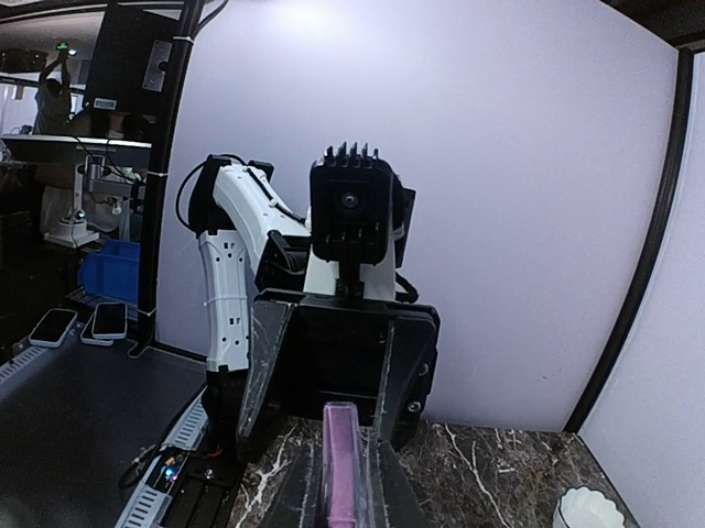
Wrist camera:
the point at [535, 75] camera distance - 56.3 centimeters
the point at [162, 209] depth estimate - 65.6 centimeters
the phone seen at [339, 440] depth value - 8.9 centimeters
